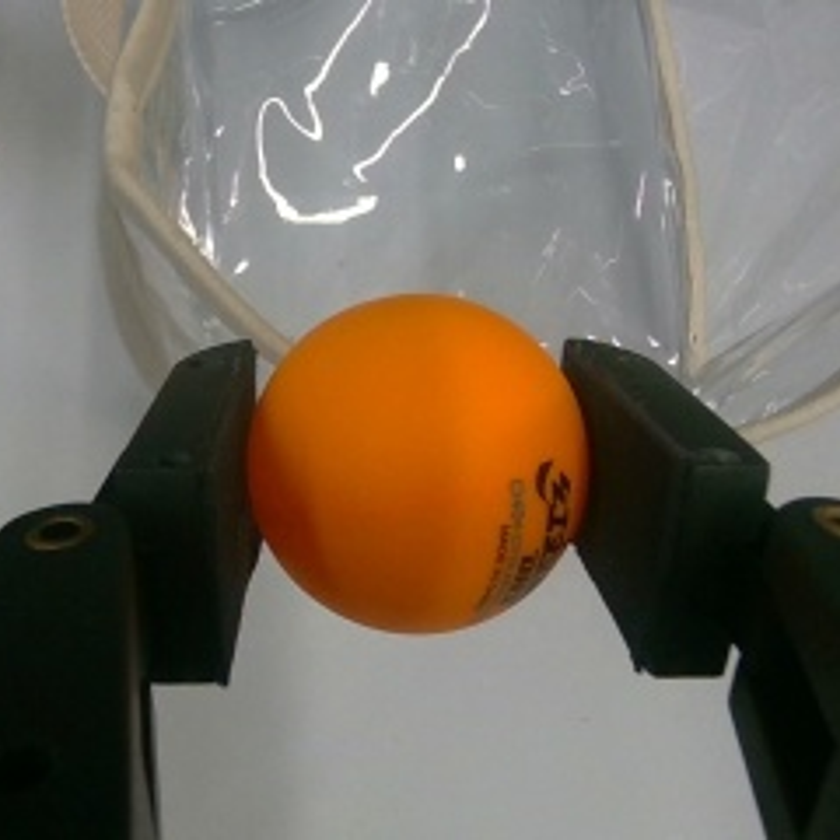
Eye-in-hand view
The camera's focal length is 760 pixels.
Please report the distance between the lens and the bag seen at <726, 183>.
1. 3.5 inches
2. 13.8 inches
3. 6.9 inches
2.
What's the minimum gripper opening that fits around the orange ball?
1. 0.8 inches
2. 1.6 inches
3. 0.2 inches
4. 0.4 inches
2.
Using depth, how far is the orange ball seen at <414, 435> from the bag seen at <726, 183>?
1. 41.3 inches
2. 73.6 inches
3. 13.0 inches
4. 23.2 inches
3.
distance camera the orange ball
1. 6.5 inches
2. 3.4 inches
2.
